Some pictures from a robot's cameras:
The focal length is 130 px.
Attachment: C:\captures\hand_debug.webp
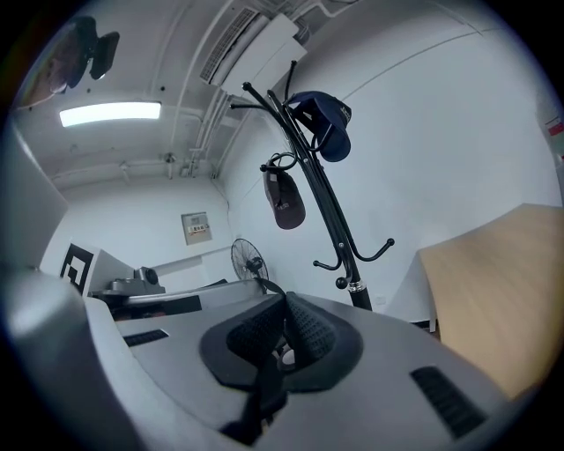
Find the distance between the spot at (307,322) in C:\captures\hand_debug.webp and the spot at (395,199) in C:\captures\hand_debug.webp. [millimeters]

1147

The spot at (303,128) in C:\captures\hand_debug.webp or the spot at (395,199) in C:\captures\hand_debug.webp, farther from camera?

spot at (303,128) in C:\captures\hand_debug.webp

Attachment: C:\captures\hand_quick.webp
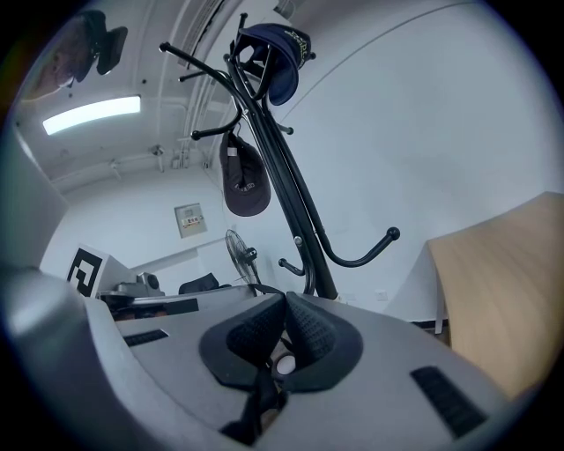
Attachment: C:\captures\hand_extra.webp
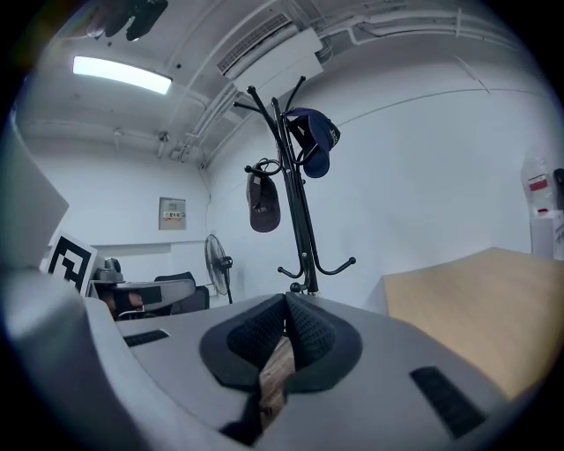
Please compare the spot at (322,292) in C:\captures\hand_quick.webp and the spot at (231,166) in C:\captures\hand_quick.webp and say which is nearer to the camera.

spot at (322,292) in C:\captures\hand_quick.webp

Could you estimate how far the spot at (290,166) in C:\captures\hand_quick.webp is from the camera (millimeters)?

206

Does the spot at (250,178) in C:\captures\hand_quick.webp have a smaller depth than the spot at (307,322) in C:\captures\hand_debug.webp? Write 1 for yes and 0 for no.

0

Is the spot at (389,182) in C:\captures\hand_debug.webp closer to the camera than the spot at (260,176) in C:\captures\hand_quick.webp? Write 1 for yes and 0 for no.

0

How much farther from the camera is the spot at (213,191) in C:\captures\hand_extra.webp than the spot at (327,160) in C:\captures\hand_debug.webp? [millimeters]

2108

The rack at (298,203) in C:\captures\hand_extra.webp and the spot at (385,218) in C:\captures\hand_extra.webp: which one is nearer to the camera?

rack at (298,203) in C:\captures\hand_extra.webp

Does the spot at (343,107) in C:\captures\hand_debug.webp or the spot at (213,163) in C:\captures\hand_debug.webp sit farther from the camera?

spot at (213,163) in C:\captures\hand_debug.webp

